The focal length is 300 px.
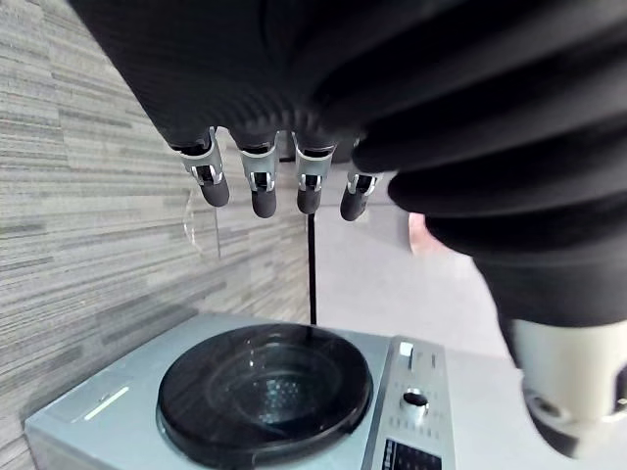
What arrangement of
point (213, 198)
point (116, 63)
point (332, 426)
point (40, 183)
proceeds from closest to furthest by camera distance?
point (116, 63)
point (213, 198)
point (332, 426)
point (40, 183)

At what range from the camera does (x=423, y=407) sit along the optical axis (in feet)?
1.61

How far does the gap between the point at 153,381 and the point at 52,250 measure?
1.079 feet

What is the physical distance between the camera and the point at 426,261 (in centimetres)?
182.9

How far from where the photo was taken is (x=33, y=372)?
565mm

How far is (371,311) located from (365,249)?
1.457 ft

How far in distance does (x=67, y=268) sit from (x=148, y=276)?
7.43 inches

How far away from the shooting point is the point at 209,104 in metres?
0.08

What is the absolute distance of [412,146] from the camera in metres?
0.06

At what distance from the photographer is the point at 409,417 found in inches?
18.59

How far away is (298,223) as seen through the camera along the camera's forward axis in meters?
1.56

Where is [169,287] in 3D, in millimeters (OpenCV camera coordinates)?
(-437, 121, 848)

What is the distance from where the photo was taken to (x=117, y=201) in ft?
2.28

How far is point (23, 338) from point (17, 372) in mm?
64

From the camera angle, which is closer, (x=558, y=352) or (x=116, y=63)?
(x=116, y=63)

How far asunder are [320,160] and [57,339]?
2.447 feet

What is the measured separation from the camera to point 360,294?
2.04 m

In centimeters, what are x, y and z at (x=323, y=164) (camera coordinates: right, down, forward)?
(0.1, -4.0, 14.7)

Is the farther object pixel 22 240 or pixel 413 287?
pixel 413 287

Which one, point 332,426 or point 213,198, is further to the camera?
point 332,426

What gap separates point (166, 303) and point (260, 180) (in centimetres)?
81.5

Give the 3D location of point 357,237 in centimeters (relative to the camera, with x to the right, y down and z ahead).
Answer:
(22.9, -5.1, 196.3)

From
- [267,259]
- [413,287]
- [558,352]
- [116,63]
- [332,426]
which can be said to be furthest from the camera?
[413,287]
